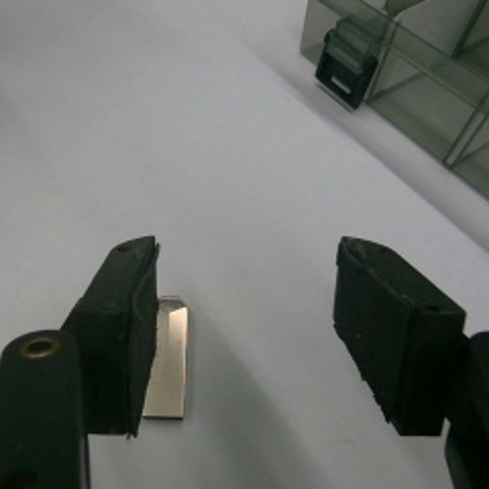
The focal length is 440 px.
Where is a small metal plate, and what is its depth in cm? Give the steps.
Location: (166, 390)
Opposite edges: (163, 415), (172, 296)
Apparent size = √((172 - 163)² + (415 - 296)²) = 119 px
True size ≈ 3.8 cm
Distance from the camera = focal length · true size / apparent size = 440 · 3.8 / 119 = 14.1 cm
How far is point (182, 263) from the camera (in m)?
0.159
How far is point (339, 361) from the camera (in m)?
0.140
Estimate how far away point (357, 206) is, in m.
0.174
